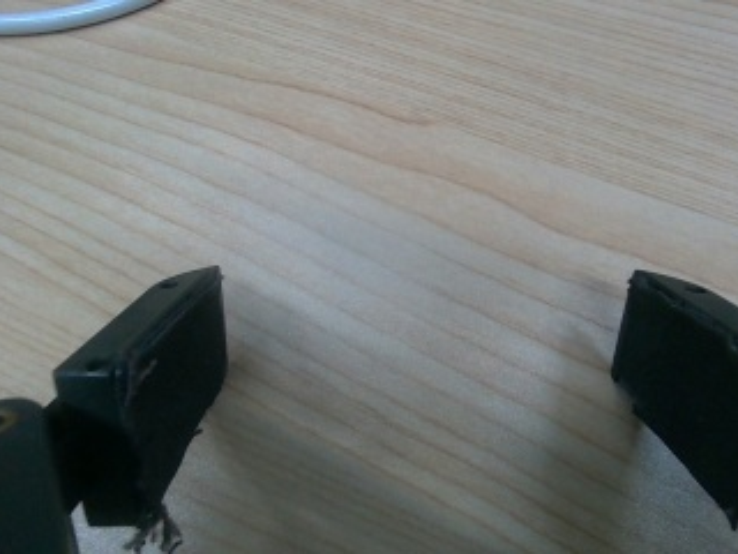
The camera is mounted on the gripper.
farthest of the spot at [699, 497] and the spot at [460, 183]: The spot at [460, 183].
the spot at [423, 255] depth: 14.4 centimetres.
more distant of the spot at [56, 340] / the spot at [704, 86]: The spot at [704, 86].
